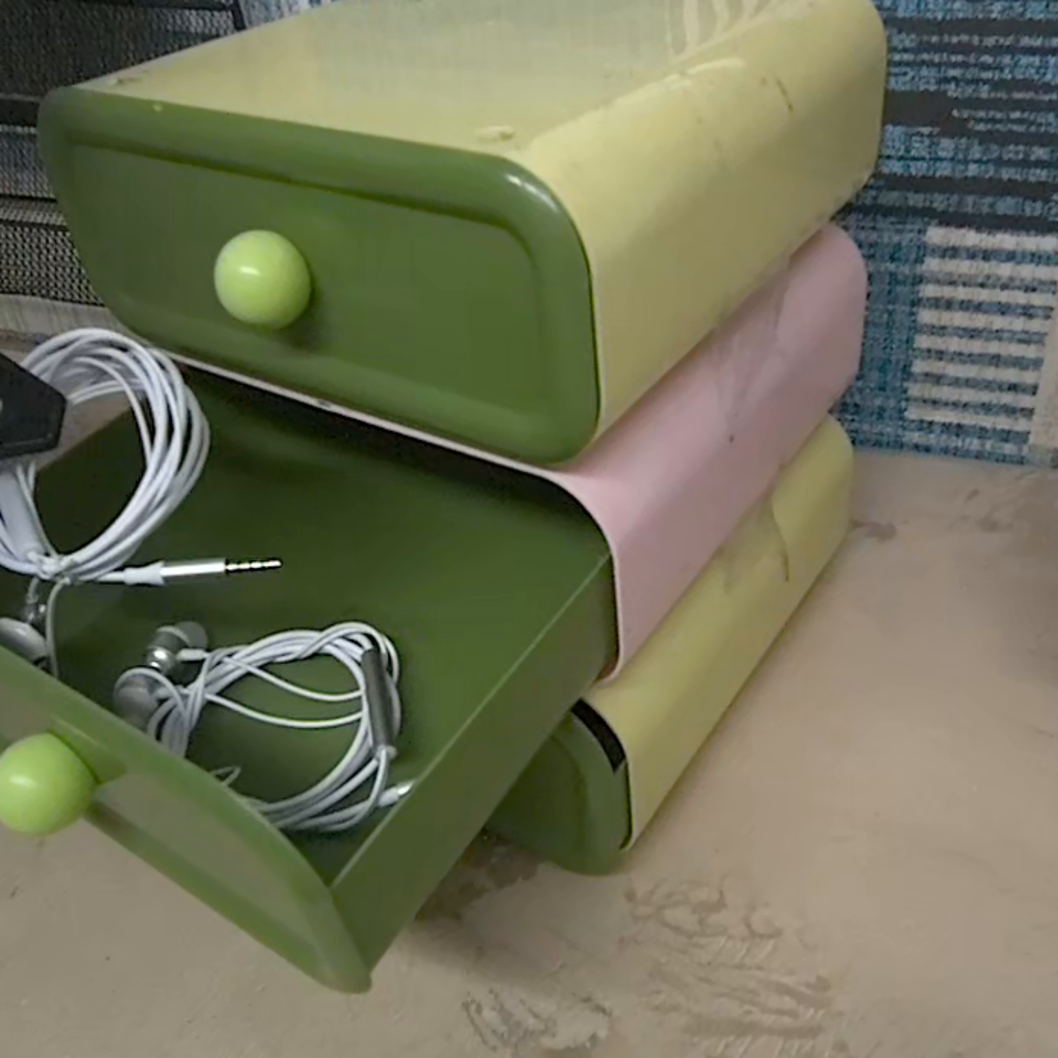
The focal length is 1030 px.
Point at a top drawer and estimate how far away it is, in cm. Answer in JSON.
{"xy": [522, 165], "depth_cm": 23.0}
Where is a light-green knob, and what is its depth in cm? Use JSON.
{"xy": [258, 267], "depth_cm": 27.0}
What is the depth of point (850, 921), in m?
0.343
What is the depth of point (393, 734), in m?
0.297
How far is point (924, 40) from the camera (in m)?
0.499
